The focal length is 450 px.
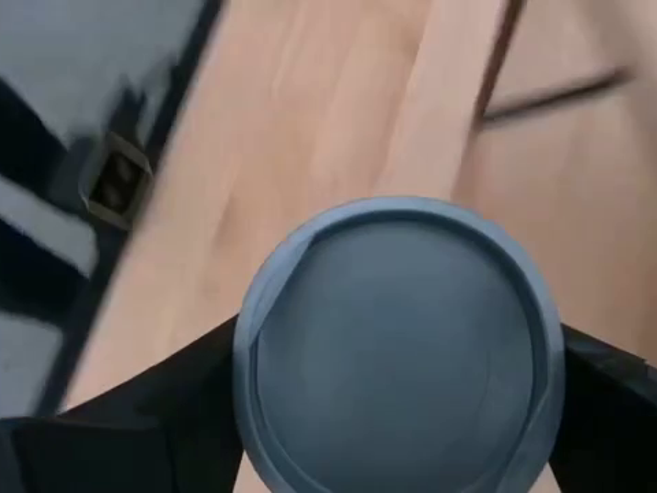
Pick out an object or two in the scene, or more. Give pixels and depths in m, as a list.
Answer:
- grey lid (400,341): 0.095 m

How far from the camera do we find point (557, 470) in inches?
3.29

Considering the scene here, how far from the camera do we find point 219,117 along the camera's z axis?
0.312 metres

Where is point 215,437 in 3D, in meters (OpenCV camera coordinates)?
(-0.019, 0.033, 0.077)

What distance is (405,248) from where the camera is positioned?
9.4 centimetres

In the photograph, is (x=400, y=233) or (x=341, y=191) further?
(x=341, y=191)

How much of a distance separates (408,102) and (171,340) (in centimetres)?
21.4

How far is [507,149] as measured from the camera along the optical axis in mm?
271

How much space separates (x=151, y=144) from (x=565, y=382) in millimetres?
292

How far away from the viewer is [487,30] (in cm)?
29.3

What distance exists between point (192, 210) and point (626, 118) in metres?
0.280

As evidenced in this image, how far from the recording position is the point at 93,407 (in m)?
0.062

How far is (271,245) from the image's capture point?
0.282m

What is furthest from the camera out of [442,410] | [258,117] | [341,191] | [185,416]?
[258,117]

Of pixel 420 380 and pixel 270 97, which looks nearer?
pixel 420 380

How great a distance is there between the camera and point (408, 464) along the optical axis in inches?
3.53

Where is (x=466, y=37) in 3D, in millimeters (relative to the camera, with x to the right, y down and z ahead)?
(93, -141, 295)

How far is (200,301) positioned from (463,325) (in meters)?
0.218
